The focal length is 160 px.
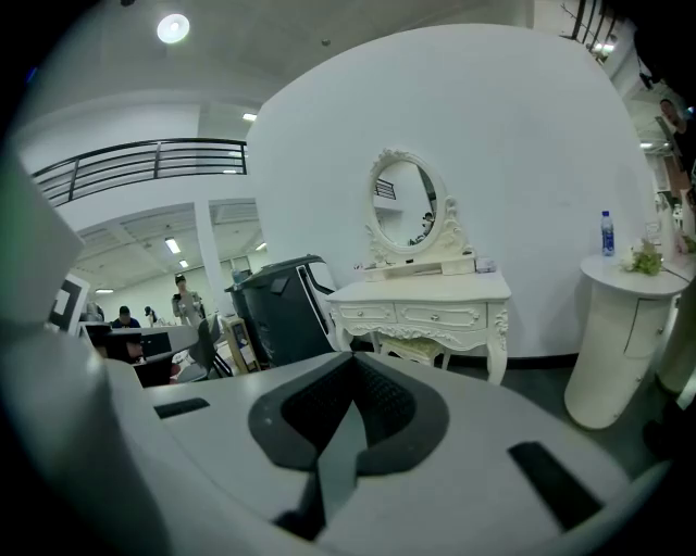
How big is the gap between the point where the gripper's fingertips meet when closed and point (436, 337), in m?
0.700

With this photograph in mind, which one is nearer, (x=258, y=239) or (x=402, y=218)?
(x=402, y=218)

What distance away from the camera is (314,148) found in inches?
50.65

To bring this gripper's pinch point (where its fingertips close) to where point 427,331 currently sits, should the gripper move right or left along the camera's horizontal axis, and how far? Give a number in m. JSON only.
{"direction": "right", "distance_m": 0.349}

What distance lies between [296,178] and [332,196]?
607mm

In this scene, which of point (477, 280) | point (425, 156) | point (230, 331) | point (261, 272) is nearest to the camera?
point (477, 280)

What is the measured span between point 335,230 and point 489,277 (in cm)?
113.8

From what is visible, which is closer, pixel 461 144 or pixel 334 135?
pixel 461 144

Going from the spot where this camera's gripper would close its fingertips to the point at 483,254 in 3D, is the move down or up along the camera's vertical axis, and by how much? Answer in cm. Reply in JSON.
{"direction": "up", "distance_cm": 16.0}

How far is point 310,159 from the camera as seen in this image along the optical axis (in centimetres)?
135.5

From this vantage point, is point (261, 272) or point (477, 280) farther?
point (261, 272)

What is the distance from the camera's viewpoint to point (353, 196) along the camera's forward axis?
1.170 metres

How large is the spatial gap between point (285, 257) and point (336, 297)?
1.338 m

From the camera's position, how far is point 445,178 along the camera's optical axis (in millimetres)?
780

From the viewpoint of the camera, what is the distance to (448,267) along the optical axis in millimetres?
805

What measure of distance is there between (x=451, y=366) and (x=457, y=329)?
2.486 ft

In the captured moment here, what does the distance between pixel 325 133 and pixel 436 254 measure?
1.360 m

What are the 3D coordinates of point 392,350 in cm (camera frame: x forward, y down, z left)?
(96.8, 48.3, -25.4)

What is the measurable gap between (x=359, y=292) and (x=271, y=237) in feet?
5.955

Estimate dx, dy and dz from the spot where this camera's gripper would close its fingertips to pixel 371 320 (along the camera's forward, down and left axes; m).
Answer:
(0.768, 0.204, -0.114)

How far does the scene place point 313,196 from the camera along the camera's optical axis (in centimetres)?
143.5

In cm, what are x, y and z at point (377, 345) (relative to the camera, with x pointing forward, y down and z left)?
(138.5, 64.2, -23.2)

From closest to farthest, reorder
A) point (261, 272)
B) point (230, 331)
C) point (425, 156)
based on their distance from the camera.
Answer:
1. point (425, 156)
2. point (261, 272)
3. point (230, 331)

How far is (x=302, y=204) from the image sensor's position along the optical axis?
5.121ft

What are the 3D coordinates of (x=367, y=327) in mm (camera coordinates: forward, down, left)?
(902, 303, -86)

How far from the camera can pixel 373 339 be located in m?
1.380

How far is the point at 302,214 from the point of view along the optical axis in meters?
1.601
